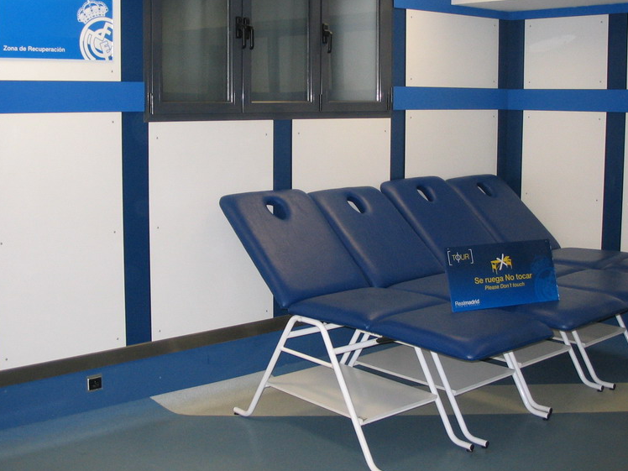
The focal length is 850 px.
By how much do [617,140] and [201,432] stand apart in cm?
358

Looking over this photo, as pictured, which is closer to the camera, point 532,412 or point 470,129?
point 532,412

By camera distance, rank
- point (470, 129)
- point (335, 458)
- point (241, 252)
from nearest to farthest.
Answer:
1. point (335, 458)
2. point (241, 252)
3. point (470, 129)

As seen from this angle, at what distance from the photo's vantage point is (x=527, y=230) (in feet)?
19.6

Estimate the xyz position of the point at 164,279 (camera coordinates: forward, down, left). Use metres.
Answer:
(4.77, 0.24, 0.83)

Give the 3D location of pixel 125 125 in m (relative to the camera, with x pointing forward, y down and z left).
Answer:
(4.53, -0.58, 1.00)

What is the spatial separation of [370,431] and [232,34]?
233 cm

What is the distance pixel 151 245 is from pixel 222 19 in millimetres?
1352

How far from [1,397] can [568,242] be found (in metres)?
4.10

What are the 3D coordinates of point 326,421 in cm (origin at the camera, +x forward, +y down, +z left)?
(447, 97, -6)

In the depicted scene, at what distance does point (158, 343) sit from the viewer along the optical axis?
15.6 ft

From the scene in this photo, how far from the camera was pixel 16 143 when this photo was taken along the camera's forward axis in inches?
164

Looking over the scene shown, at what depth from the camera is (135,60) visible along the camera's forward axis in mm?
4533

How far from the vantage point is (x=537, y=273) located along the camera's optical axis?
436 centimetres

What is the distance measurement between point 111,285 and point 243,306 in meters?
0.86

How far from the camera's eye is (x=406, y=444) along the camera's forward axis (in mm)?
4182

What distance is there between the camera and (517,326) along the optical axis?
3.86 m

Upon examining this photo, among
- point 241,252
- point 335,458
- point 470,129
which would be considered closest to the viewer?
point 335,458

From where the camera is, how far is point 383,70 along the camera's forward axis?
566 cm

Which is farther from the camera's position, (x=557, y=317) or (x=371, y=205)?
(x=371, y=205)

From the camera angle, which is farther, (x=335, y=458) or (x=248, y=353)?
(x=248, y=353)

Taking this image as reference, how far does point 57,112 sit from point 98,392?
1.50 m

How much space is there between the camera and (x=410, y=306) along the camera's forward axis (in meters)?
4.26
